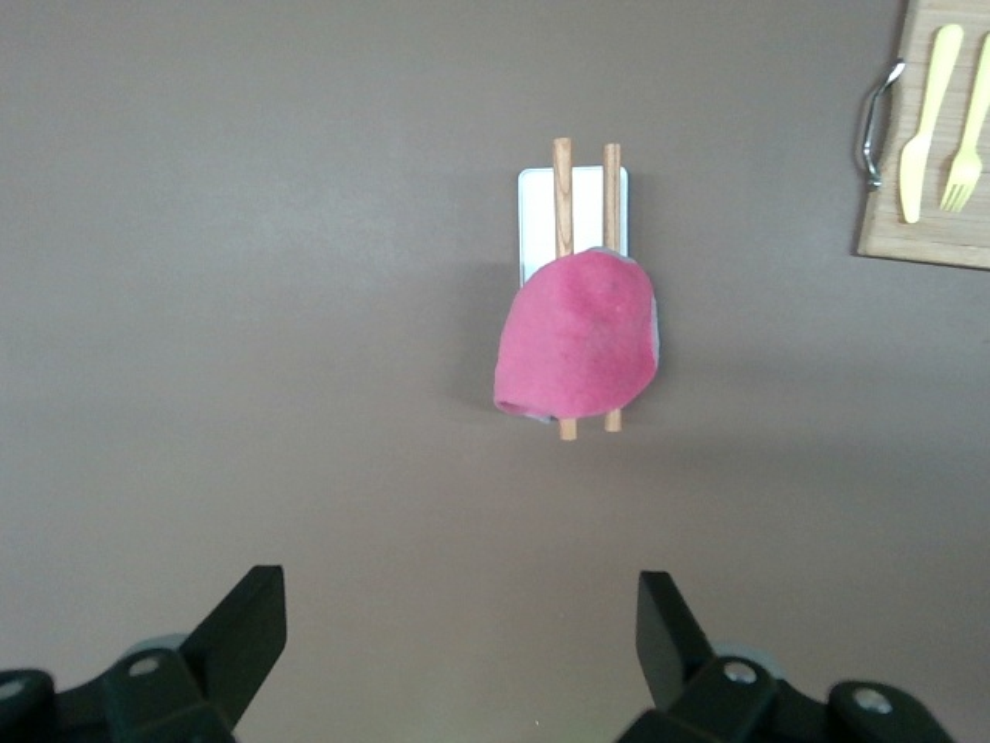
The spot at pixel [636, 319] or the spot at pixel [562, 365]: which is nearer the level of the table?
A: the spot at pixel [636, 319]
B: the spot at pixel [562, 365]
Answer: A
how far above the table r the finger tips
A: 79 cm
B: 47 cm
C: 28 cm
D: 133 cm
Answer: B
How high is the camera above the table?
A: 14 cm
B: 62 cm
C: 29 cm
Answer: B
